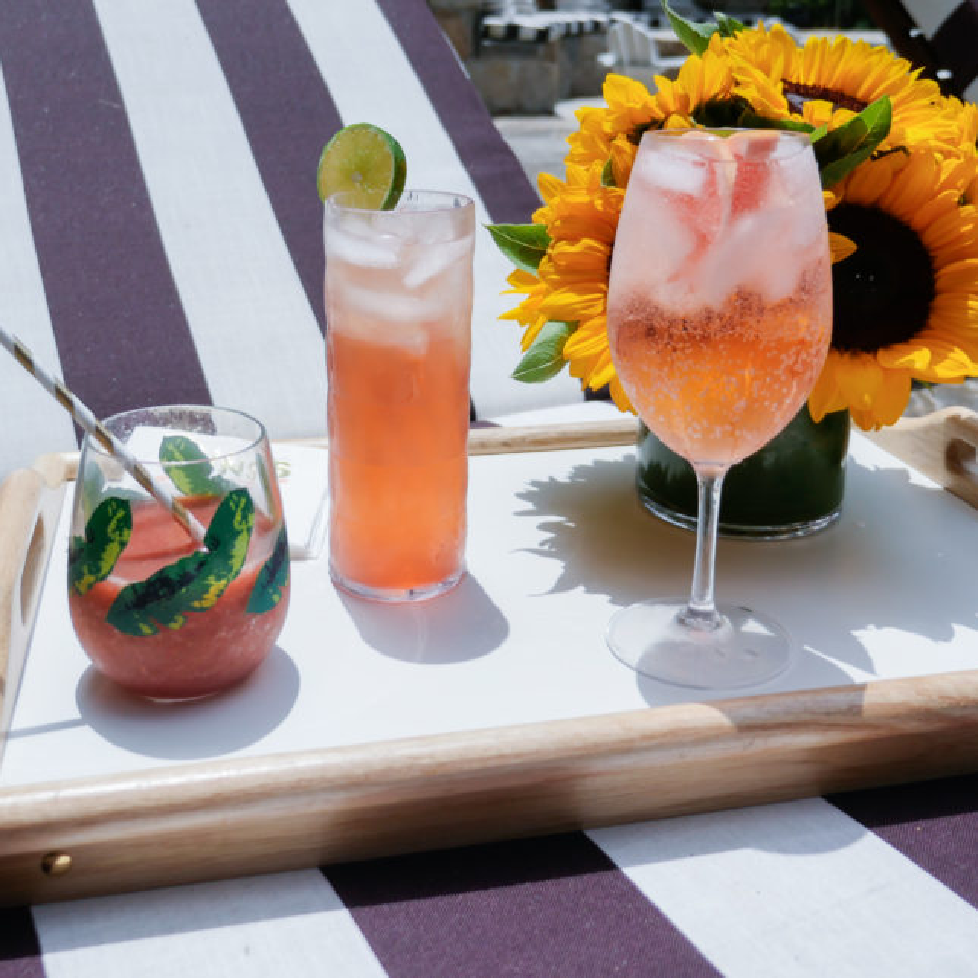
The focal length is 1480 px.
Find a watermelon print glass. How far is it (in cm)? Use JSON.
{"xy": [167, 571], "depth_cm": 55.6}
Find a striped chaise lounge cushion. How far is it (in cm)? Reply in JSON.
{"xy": [84, 182], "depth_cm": 111.4}
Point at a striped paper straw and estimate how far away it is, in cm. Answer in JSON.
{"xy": [67, 400], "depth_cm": 57.2}
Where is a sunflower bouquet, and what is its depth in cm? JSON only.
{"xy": [873, 200], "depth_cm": 69.9}
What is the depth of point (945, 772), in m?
0.60
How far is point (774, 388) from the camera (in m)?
0.58
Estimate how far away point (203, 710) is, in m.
0.58
